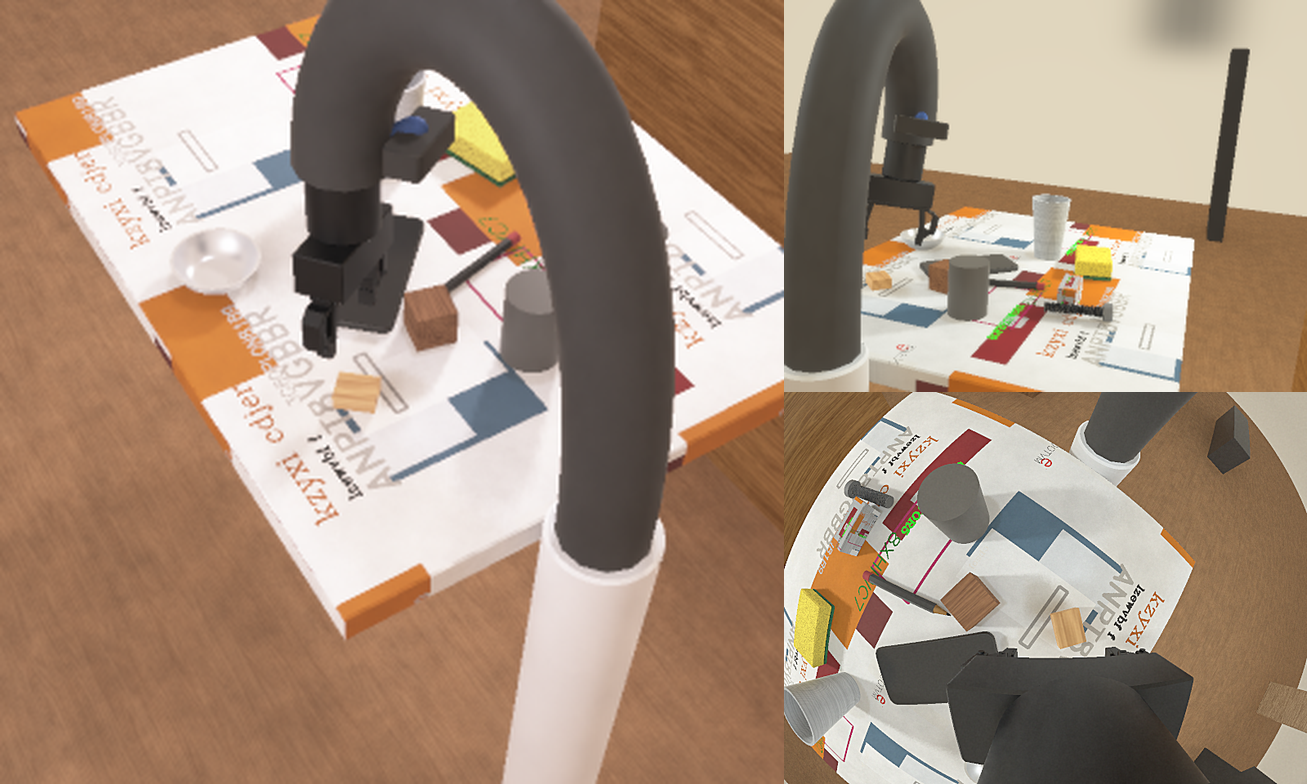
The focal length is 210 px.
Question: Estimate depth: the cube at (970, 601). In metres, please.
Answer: Approximately 0.174 meters.

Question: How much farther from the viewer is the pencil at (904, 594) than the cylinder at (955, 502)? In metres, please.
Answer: The pencil at (904, 594) sits 0.047 meters further back.

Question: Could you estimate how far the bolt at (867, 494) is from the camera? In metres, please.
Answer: Roughly 0.177 meters.

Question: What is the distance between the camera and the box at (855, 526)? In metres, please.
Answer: About 0.166 meters.

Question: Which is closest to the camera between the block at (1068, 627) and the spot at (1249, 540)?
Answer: Closer: the block at (1068, 627)

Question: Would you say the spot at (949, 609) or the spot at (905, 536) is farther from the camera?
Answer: The farther one is the spot at (905, 536).

